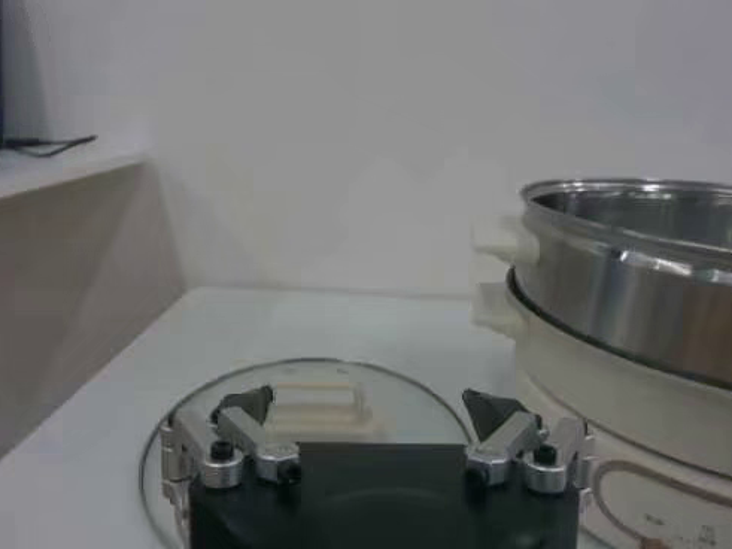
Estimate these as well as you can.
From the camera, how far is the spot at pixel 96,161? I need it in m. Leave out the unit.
0.614
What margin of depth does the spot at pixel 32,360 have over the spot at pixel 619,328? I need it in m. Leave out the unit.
0.571
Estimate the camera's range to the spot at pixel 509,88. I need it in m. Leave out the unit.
0.675
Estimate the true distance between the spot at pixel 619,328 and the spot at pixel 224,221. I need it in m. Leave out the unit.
0.607
